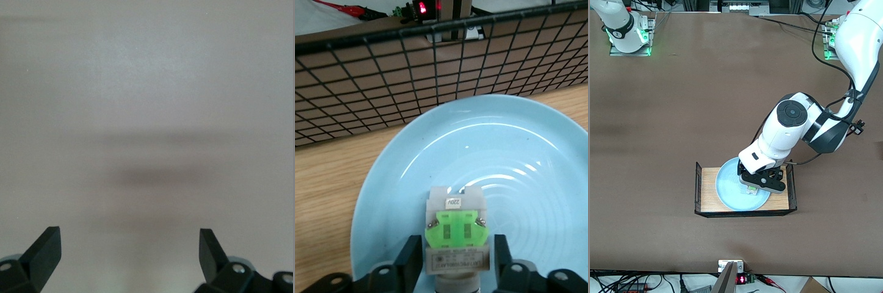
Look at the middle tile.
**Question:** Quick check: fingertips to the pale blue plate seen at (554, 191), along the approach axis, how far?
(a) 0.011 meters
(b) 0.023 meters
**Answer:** b

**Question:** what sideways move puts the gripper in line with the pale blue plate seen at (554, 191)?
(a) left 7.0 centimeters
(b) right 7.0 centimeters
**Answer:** b

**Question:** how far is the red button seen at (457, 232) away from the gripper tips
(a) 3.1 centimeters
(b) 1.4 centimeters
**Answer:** a

